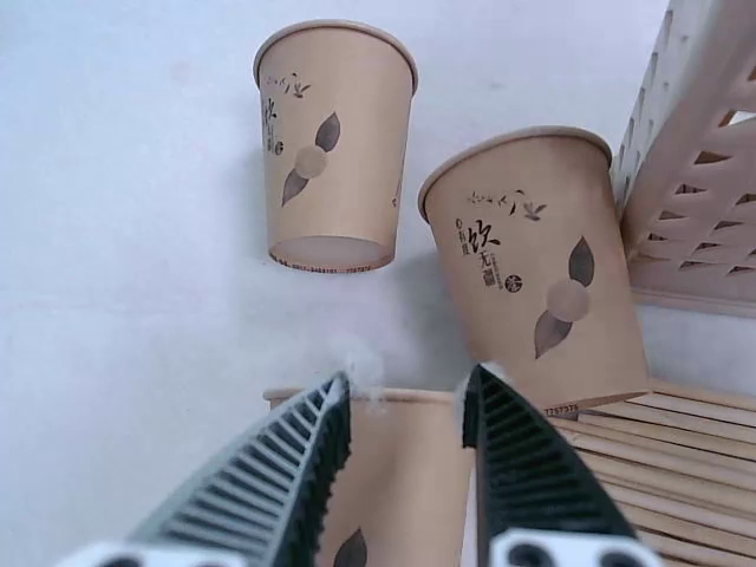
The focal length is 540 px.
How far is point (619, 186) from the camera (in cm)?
18.5
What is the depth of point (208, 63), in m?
0.29
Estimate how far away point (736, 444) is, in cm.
19.7
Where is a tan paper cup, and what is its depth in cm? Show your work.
Location: (337, 82)
Edges: (264, 146), (404, 146)
Size in the image = 404 - 264 = 140 px
Actual size ≈ 5.5 cm
Distance = focal length × actual size / size in the image = 540 × 5.5 / 140 = 21.2 cm
